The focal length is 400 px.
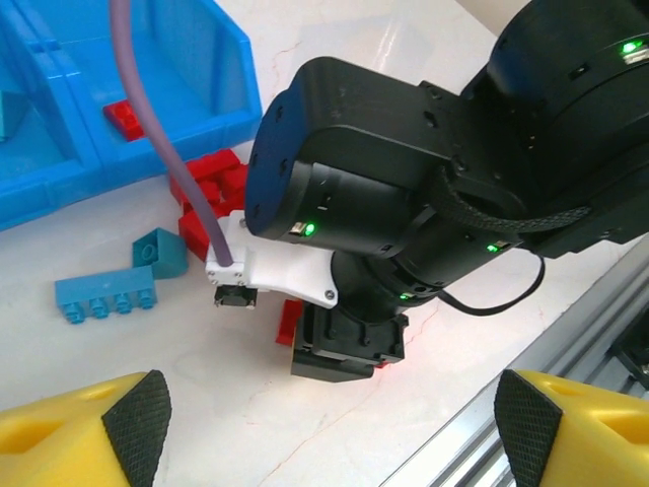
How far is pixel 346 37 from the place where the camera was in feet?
1.984

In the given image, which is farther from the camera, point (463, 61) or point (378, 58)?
point (463, 61)

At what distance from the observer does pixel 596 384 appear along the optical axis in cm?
39.8

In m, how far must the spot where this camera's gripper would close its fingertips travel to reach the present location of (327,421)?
0.238

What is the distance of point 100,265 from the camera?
1.058ft

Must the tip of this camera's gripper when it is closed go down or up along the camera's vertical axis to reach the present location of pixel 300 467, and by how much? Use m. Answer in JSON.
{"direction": "down", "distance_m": 0.128}

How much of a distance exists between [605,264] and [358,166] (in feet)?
1.630

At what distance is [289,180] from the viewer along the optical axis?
129 mm

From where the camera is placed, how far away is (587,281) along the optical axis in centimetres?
46.8

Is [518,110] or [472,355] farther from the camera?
[472,355]

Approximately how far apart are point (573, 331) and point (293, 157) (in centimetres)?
42.3

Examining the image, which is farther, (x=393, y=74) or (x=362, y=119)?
(x=393, y=74)

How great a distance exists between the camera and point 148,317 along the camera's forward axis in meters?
0.312

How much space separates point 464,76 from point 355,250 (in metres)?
0.588

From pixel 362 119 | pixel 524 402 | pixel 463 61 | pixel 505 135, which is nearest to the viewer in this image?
pixel 524 402

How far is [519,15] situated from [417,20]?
0.643m

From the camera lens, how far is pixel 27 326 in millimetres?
286

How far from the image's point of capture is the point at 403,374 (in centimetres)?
34.5

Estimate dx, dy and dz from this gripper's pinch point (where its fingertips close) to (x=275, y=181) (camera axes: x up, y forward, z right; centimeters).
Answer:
(5.6, 4.6, -1.9)

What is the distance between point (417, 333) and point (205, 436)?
0.200 m

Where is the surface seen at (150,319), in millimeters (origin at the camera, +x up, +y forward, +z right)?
(-60, 311, -137)

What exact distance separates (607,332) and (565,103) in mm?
420

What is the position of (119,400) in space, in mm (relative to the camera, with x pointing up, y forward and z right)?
(-30, 75, -39)

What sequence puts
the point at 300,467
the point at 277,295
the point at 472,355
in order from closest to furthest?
the point at 300,467
the point at 277,295
the point at 472,355

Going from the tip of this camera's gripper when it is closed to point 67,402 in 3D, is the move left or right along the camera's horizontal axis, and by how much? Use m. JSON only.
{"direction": "left", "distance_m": 0.051}

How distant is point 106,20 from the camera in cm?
44.4

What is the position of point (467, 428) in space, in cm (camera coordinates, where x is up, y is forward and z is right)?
(-15.8, 33.8, 12.2)
